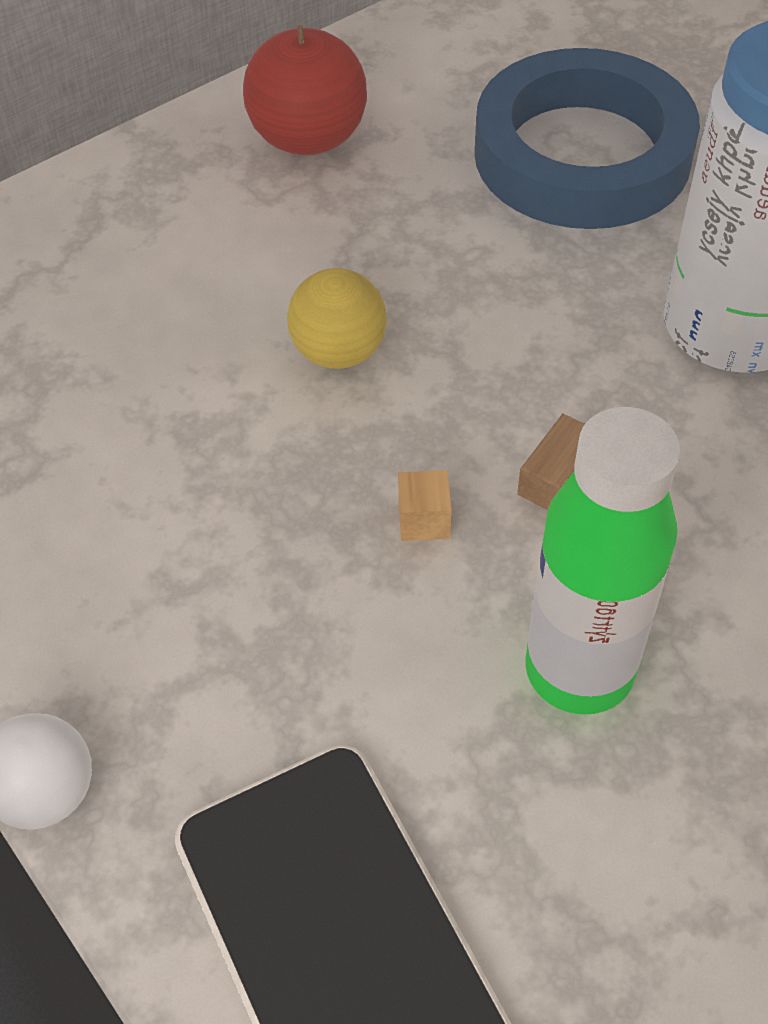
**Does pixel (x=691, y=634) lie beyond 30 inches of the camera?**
Nope

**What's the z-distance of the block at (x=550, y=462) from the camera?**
About 21.0 inches from the camera.

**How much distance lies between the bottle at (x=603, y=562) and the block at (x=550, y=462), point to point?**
Close to 5.1 inches.

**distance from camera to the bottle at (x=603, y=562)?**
Maybe 16.2 inches.

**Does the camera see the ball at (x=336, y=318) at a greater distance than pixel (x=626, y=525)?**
Yep

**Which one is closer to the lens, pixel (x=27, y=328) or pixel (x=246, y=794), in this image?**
It looks like pixel (x=246, y=794) is nearer.

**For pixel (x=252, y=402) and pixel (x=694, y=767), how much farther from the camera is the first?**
Depth difference is 4.1 inches.

